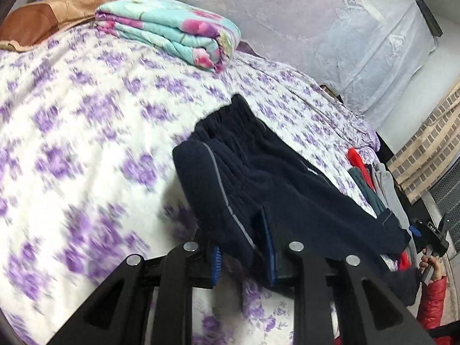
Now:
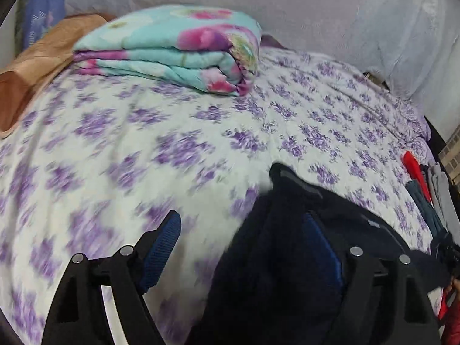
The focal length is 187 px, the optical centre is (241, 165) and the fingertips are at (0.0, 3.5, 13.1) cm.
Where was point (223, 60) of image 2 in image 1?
[210, 44]
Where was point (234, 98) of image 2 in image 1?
[211, 73]
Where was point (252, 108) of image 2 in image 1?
[223, 80]
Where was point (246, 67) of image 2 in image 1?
[225, 52]
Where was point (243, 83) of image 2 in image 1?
[220, 63]
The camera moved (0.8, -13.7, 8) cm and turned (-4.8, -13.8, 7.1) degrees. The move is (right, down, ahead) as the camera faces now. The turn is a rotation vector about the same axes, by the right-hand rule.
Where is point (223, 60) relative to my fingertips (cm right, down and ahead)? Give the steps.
Match in image 1: (210, 44)
Lens distortion: too large to triangulate
Estimated depth ≈ 28.4 cm
Right of the camera ≈ -3.1 cm
Down from the camera ≈ -18.0 cm
Offset = (right, down, depth) - fingertips = (-3.1, -18.0, 28.4) - (0.0, 3.5, 13.1) = (-3.1, -21.5, 15.3) cm
Is that point where the fingertips would close? no
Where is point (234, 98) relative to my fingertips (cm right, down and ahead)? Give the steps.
Match in image 1: (211, 73)
Lens distortion: too large to triangulate
Estimated depth ≈ 33.0 cm
Right of the camera ≈ -1.2 cm
Down from the camera ≈ -12.4 cm
Offset = (right, down, depth) - fingertips = (-1.2, -12.4, 33.0) - (0.0, 3.5, 13.1) = (-1.2, -15.9, 19.9) cm
Is that point where the fingertips would close? no
